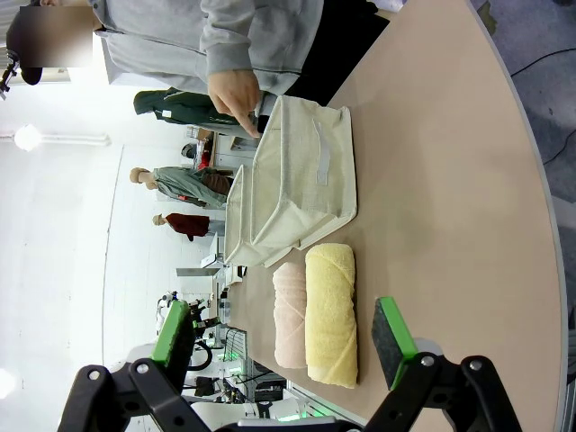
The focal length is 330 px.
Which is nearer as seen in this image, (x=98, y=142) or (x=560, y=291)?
(x=560, y=291)

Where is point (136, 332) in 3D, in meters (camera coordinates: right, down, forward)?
(-2.508, 1.805, 4.756)

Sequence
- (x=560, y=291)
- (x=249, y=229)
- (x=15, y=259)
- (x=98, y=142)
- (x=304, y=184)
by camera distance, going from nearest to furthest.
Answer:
(x=560, y=291) → (x=304, y=184) → (x=249, y=229) → (x=15, y=259) → (x=98, y=142)

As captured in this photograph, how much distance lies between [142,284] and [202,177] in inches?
121.23

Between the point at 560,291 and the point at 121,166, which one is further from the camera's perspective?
the point at 121,166

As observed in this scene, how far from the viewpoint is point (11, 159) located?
4463 millimetres

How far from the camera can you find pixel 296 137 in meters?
0.517

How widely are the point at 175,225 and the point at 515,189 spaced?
495.6cm

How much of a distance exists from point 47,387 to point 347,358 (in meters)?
5.863

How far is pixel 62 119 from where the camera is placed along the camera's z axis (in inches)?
169.98

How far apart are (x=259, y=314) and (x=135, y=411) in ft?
3.346

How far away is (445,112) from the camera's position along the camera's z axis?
0.341 meters

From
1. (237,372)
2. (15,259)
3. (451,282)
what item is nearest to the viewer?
(451,282)

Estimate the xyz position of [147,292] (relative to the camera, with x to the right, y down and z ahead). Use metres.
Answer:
(-2.370, 1.160, 5.024)

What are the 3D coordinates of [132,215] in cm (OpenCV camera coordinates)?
(-273.7, -12.1, 527.7)

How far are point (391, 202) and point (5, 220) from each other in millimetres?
6372

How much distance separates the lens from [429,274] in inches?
13.89

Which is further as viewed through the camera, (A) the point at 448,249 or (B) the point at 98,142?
(B) the point at 98,142

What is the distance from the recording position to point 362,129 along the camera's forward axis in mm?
532

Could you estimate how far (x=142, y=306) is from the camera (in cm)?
492.6

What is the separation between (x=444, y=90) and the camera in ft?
1.122

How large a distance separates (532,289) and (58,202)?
20.421 ft

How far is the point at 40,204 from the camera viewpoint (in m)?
4.580
